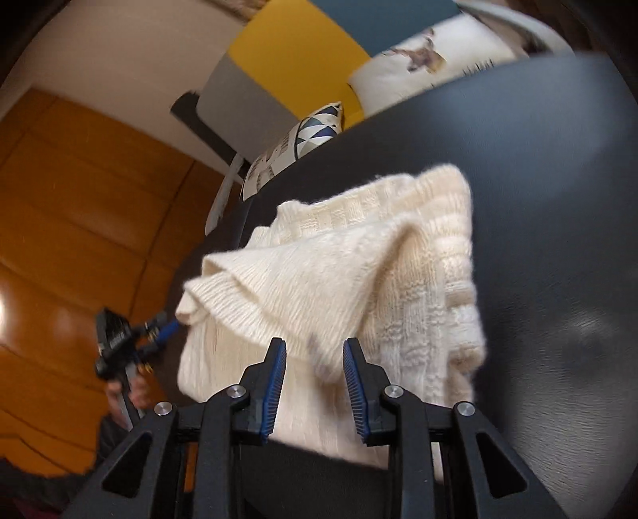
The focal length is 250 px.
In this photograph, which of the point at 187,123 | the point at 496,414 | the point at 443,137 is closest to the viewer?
the point at 496,414

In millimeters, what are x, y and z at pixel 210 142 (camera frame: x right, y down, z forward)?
(-543, -697, 1060)

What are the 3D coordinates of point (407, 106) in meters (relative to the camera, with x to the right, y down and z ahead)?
(0.124, -0.228, 0.255)

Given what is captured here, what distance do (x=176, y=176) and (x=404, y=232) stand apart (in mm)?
1660

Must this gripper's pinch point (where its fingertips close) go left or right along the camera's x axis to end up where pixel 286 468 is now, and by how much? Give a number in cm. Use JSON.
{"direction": "left", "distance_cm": 2.9}

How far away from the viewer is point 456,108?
7.64 inches

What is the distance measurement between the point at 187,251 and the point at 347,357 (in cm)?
147.4

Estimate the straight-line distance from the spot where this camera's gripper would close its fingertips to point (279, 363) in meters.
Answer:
0.04

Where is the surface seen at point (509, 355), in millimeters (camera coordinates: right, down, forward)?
(116, 47, 107)

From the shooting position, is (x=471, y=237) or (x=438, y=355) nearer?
(x=438, y=355)

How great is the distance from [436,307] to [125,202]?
1579mm

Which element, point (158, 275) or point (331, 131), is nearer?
point (331, 131)

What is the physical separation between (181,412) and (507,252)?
0.20 meters

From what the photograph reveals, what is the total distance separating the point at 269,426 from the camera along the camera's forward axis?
0.07 metres

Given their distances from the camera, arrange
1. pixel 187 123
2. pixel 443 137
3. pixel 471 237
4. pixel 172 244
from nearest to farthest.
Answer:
pixel 471 237 → pixel 443 137 → pixel 187 123 → pixel 172 244

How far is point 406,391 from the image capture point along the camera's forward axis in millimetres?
71

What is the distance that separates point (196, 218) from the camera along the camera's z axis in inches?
55.69

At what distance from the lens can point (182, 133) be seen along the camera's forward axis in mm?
1196

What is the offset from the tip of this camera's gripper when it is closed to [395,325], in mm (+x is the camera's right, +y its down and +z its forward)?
(44, -10, 1)

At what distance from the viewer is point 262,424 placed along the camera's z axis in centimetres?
6.4

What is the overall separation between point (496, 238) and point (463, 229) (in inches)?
1.31

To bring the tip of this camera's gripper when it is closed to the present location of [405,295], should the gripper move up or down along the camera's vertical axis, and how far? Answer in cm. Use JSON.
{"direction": "up", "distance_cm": 2.6}

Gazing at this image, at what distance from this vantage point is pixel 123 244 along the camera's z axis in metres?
1.05

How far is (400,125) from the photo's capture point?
251 mm

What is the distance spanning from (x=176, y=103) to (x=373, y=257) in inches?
54.65

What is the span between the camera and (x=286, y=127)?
848mm

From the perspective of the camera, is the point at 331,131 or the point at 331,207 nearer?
the point at 331,207
